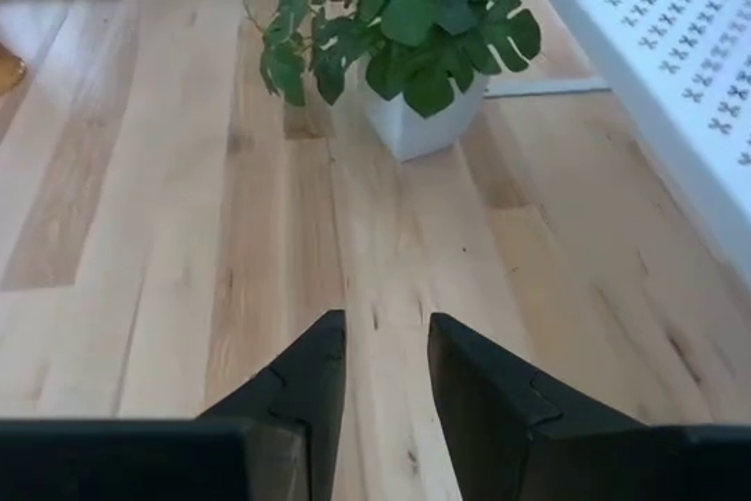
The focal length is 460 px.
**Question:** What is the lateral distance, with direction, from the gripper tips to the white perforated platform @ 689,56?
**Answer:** Right by 115 millimetres

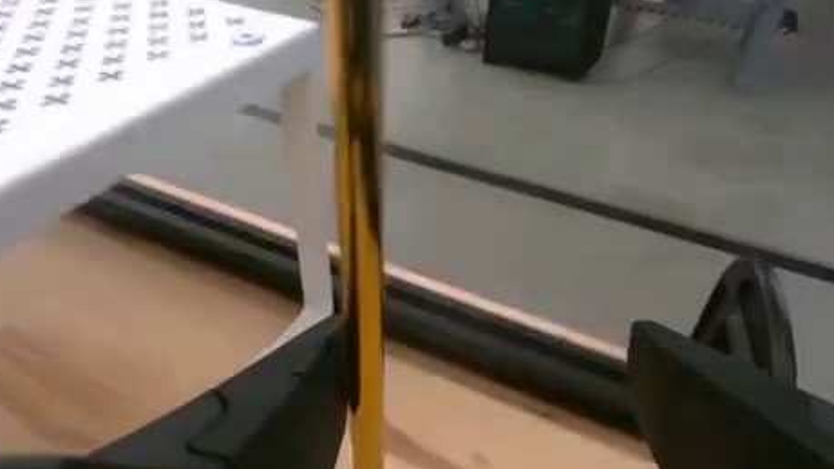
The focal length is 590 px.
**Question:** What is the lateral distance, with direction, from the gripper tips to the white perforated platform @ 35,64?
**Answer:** Left by 119 millimetres

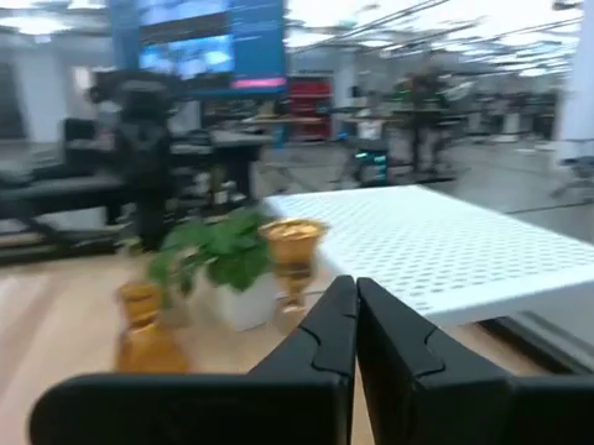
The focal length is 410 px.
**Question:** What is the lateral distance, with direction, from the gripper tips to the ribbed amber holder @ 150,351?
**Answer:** Left by 165 millimetres

